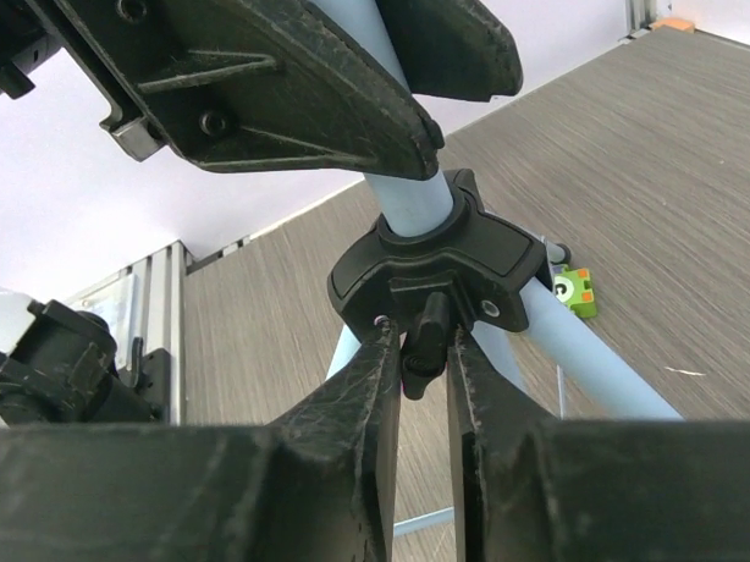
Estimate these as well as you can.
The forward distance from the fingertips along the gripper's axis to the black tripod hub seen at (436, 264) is 6 millimetres.
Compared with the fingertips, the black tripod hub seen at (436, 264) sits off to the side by 4 millimetres to the right.
